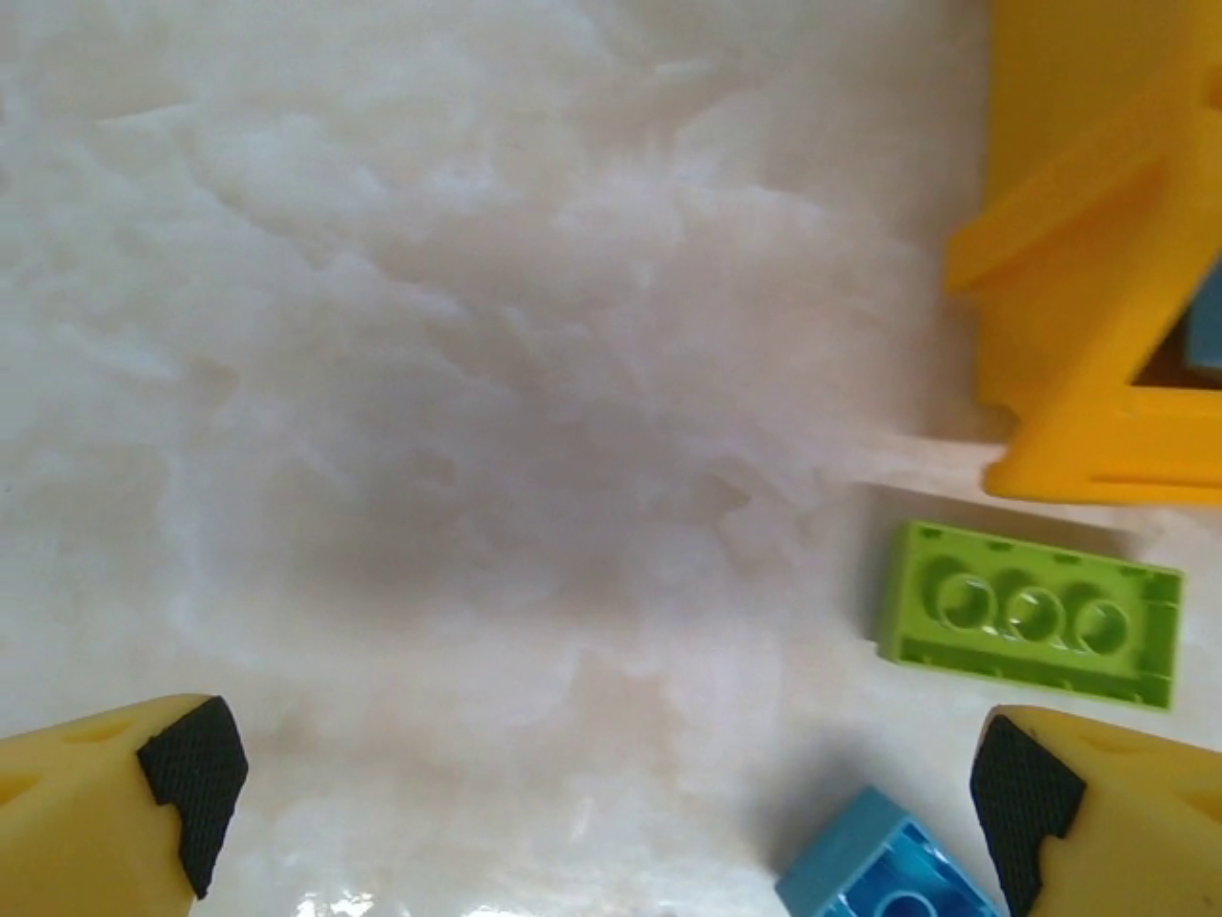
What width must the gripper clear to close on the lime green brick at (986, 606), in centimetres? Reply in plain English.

About 3.1 cm, judging by the image.

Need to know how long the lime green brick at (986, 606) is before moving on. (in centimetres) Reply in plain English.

It comes to about 6.5 cm.

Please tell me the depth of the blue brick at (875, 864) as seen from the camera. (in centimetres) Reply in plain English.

Looks like 15.2 cm.

